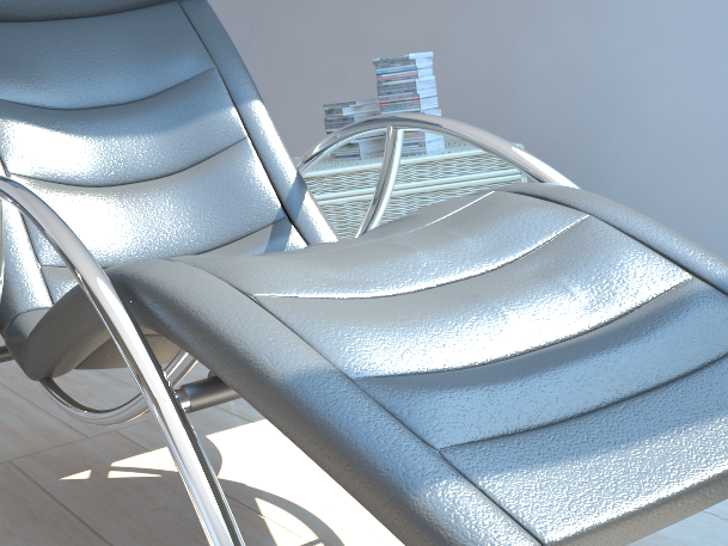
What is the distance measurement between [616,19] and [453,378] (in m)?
2.52

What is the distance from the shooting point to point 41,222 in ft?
4.39

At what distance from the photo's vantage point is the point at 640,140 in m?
3.37

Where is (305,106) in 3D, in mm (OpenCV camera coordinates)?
(-275, -782, 4947)

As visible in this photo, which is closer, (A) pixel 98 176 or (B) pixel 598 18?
(A) pixel 98 176

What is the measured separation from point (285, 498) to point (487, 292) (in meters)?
0.84

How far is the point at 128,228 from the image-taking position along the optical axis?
78.9 inches

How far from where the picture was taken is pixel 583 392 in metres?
1.11

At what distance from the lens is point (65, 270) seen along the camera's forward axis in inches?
73.9

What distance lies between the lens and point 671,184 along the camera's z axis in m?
3.31

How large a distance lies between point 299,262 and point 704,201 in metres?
2.22

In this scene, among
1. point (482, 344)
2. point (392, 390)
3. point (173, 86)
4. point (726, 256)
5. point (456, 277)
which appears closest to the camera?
point (392, 390)

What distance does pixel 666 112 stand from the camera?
3.27 metres

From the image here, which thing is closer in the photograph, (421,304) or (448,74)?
(421,304)

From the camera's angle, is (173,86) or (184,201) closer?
(184,201)

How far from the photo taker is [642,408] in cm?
110

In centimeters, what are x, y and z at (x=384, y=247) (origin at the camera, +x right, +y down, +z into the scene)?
(3, -3, 140)

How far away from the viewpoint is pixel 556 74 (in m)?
3.60

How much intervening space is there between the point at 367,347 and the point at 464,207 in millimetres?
522

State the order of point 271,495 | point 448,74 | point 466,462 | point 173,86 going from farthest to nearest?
point 448,74 → point 173,86 → point 271,495 → point 466,462

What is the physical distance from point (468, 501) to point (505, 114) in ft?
10.0

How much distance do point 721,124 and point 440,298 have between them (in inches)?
83.7

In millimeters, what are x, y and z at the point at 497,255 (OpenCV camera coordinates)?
(173, -24, 1394)
